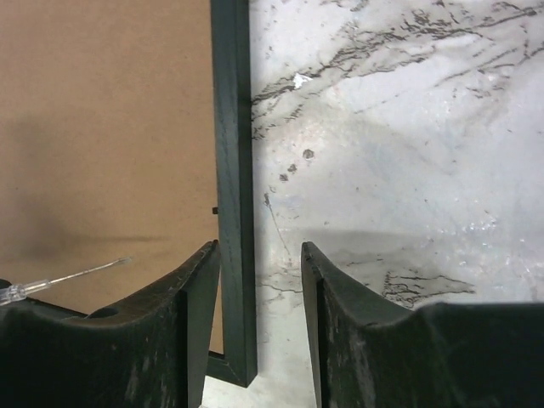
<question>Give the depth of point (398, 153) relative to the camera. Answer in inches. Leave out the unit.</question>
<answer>6.2</answer>
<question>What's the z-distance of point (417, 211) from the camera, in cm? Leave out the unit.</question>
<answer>15.7</answer>
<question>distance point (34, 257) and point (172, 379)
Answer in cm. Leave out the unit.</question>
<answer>26.9</answer>
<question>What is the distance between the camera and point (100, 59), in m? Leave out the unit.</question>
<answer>0.211</answer>
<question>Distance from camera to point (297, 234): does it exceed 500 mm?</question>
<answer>no</answer>
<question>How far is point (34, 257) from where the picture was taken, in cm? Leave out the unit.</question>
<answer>27.6</answer>
